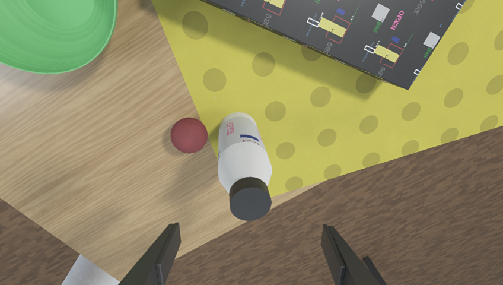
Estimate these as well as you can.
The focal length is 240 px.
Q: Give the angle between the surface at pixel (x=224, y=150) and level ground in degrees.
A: 90
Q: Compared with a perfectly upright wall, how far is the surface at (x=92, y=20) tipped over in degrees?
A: 52
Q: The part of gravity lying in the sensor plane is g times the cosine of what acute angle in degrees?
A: 63
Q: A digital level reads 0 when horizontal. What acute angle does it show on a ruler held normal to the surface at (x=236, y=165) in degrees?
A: 21
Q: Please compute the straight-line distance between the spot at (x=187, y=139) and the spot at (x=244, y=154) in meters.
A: 0.081
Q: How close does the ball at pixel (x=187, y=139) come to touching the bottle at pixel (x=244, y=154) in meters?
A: 0.012
